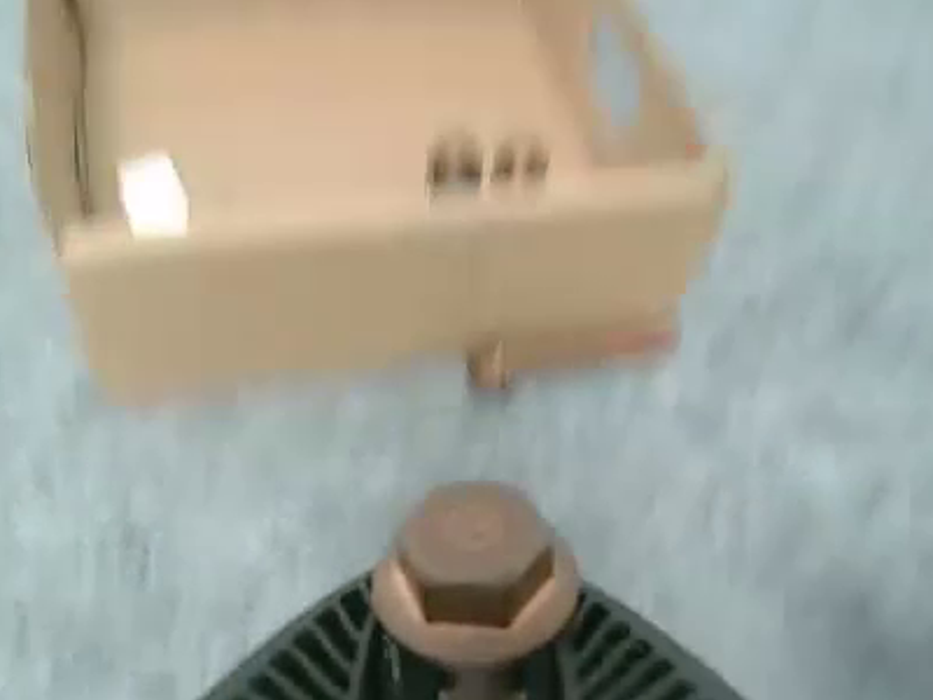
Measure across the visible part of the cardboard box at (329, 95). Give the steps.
Real span ≈ 20.0 cm
Edge pixels: (30, 134), (659, 54)
Span in the image = √((659 - 30)² + (134 - 54)²) = 634 px
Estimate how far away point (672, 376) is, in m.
0.362
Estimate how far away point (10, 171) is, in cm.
36.8
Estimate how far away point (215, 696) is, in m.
0.102
